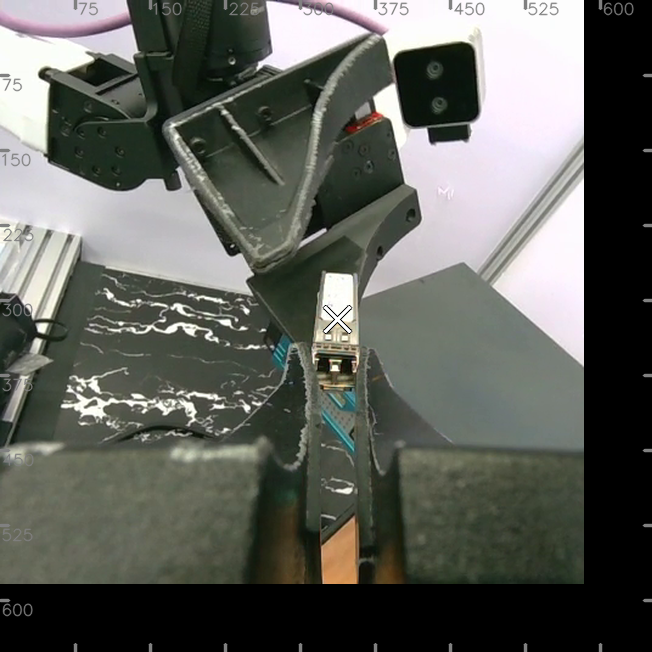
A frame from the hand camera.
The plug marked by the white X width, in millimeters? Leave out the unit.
13
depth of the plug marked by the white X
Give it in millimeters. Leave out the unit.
151
